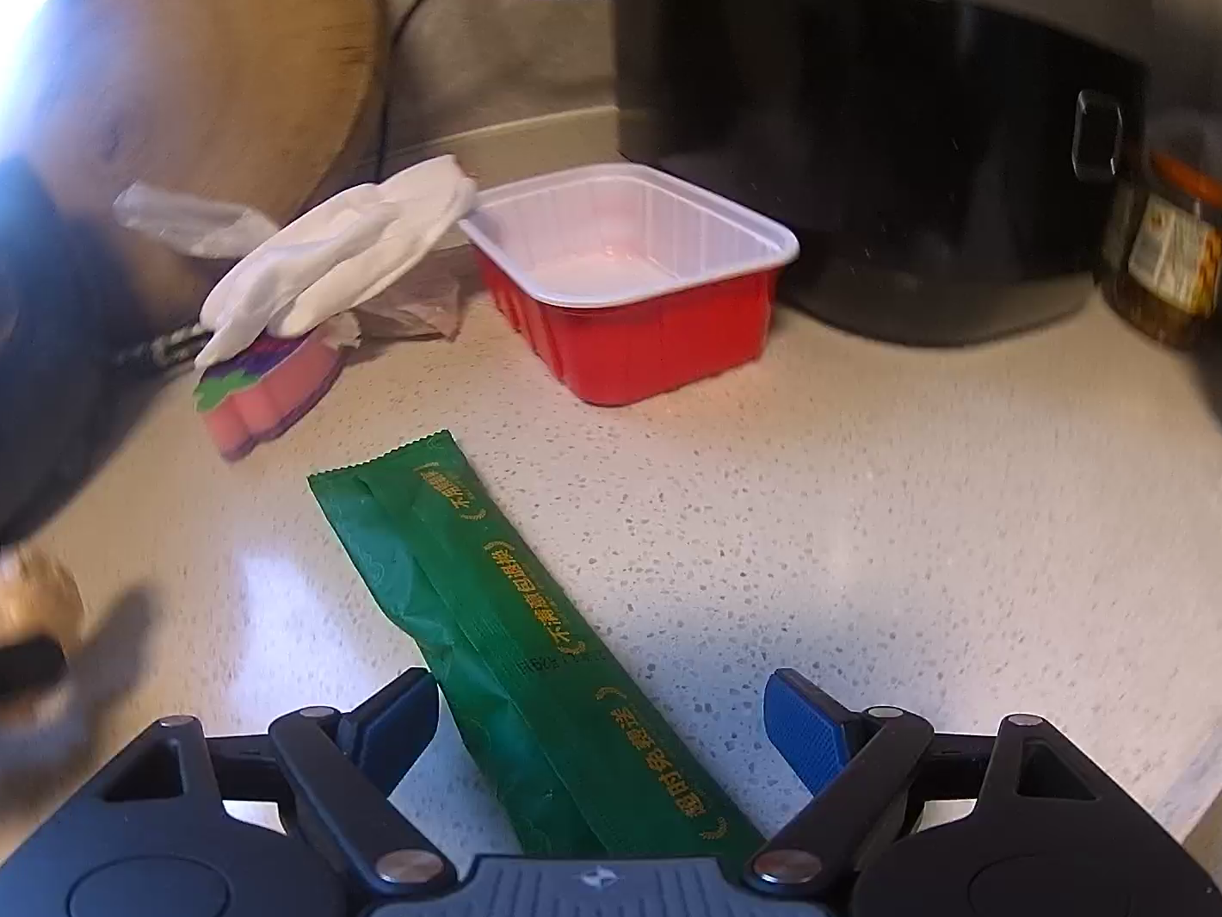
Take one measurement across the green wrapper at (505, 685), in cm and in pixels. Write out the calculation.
Physical size ≈ 4.8 cm
Endpoints: (456, 724), (587, 622)
Size in the image = √((587 - 456)² + (724 - 622)²) = 166 px
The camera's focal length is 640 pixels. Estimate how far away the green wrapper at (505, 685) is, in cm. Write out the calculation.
Depth = focal length · physical size / size in the image = 640 · 4.8 / 166 = 18.5 cm
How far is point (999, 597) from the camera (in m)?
0.18
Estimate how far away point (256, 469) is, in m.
0.26
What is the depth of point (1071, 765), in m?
0.07
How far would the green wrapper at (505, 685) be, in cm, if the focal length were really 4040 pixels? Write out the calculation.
Depth = focal length · physical size / size in the image = 4040 · 4.8 / 166 = 116.8 cm
